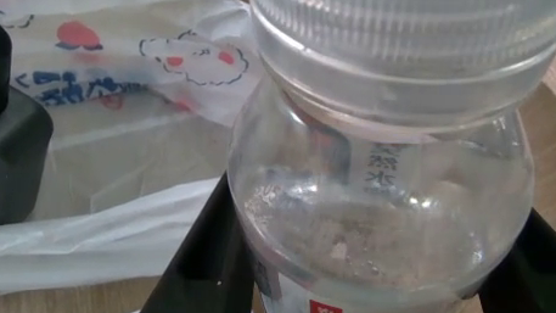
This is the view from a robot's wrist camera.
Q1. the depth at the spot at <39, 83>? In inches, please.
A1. Somewhere near 12.5 inches.

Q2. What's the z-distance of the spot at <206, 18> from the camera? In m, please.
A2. It's roughly 0.316 metres from the lens.

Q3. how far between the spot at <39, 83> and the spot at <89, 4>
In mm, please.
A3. Estimated: 71 millimetres.

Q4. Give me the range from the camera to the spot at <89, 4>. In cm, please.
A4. Approximately 29.7 centimetres.

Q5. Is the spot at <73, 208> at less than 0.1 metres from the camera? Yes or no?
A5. No.

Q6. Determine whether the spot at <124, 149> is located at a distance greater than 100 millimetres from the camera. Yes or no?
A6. Yes.

